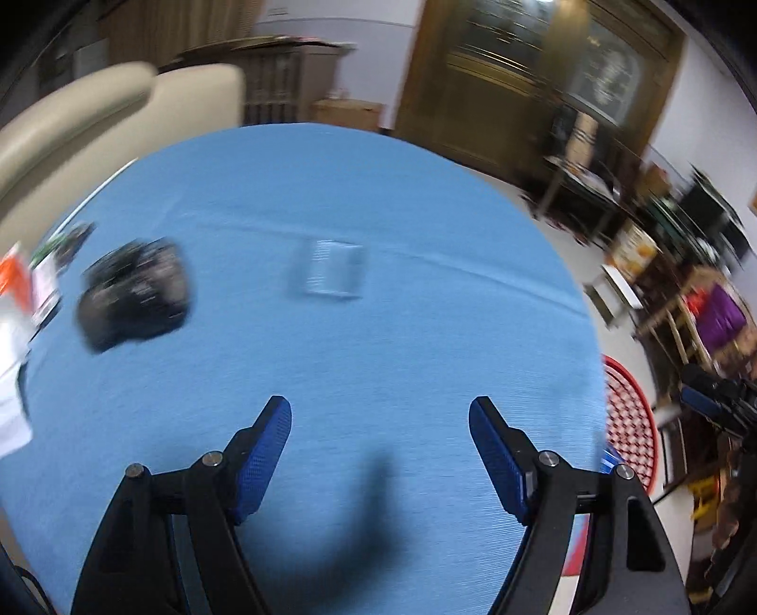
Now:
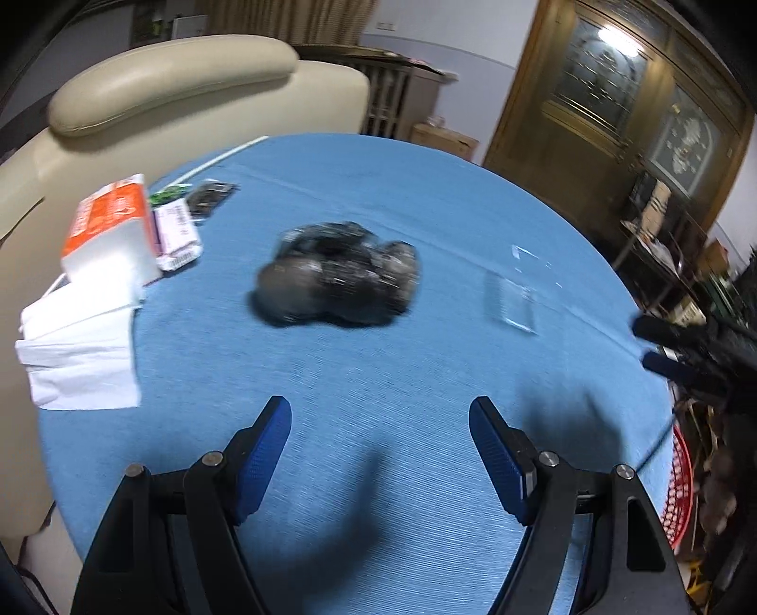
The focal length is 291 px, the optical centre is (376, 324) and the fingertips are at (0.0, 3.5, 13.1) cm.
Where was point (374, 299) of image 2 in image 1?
[149, 309]
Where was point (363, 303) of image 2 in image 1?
[141, 315]
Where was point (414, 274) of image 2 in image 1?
[177, 274]
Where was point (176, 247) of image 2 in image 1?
[42, 302]
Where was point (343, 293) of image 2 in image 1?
[124, 310]
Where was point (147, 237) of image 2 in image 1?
[19, 302]
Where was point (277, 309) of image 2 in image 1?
[96, 336]
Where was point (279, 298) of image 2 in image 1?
[92, 327]
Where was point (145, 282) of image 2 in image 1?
[29, 338]
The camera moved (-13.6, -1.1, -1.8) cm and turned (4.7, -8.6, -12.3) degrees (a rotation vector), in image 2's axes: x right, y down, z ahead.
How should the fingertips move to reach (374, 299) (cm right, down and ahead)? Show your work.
Match in image 1: (149, 309)
Lens distortion: too large to triangulate
Depth: about 21.4 cm
Right of the camera = (x - centre x) * depth / focal length = (374 - 376) * 21.4 / 291 = -0.1 cm
Down from the camera = (y - centre y) * depth / focal length = (299 - 324) * 21.4 / 291 = -1.8 cm
From the fingertips = (right, down, depth) - fingertips = (-0.1, -1.8, 21.4) - (0.0, 3.5, 13.1) = (-0.1, -5.3, 8.3) cm
Between the fingers? no
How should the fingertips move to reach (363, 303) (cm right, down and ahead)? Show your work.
Match in image 1: (141, 315)
Lens distortion: too large to triangulate
Depth: about 21.4 cm
Right of the camera = (x - centre x) * depth / focal length = (363 - 376) * 21.4 / 291 = -1.0 cm
Down from the camera = (y - centre y) * depth / focal length = (303 - 324) * 21.4 / 291 = -1.5 cm
From the fingertips = (right, down, depth) - fingertips = (-1.0, -1.5, 21.4) - (0.0, 3.5, 13.1) = (-1.0, -5.0, 8.3) cm
Between the fingers? no
